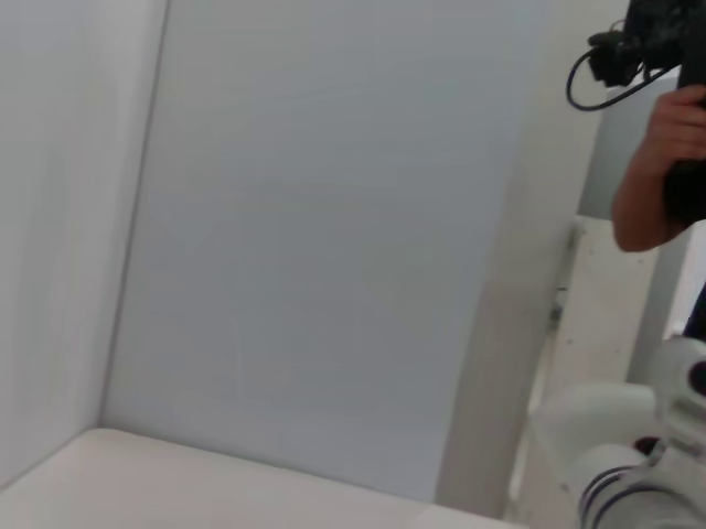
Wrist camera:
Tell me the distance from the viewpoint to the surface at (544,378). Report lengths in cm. Around 133.7 cm.
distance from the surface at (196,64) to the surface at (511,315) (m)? 0.839 m
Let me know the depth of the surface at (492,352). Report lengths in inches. It's about 51.9 in away.
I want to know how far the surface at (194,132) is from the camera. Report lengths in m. It's 0.682 m away.
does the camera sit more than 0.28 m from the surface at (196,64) Yes
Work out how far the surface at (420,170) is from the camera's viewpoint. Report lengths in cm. Estimated at 68.7 cm.
